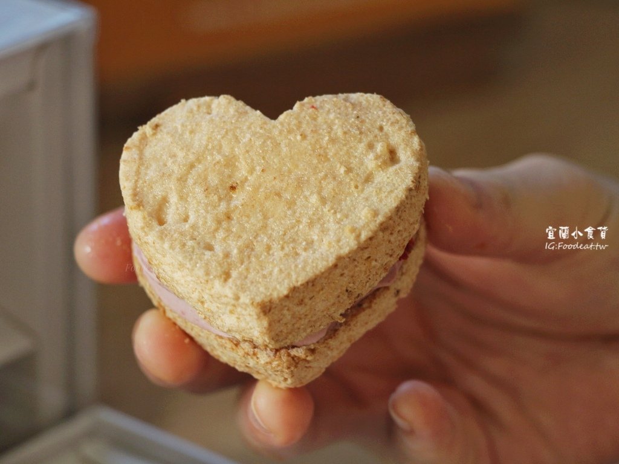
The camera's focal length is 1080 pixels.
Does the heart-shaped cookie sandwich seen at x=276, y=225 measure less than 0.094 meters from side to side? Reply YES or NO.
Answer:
YES
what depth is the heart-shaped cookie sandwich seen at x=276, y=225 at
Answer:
20.7 centimeters
